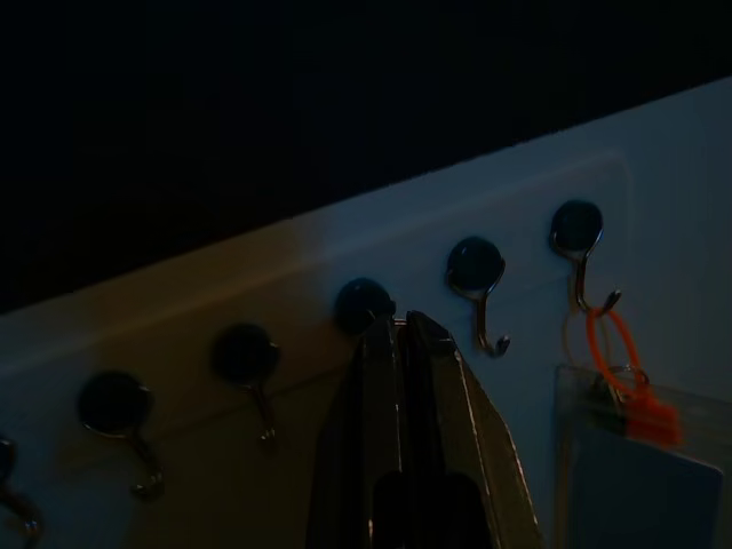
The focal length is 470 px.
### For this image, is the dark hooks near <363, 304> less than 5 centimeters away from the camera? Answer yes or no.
no

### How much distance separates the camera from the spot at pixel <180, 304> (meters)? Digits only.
0.114

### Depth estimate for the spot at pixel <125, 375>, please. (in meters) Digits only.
0.112

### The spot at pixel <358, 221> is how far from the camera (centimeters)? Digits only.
13.4

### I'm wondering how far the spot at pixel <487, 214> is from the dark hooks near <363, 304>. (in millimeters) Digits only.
49

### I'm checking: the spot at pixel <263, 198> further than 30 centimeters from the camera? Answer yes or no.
no

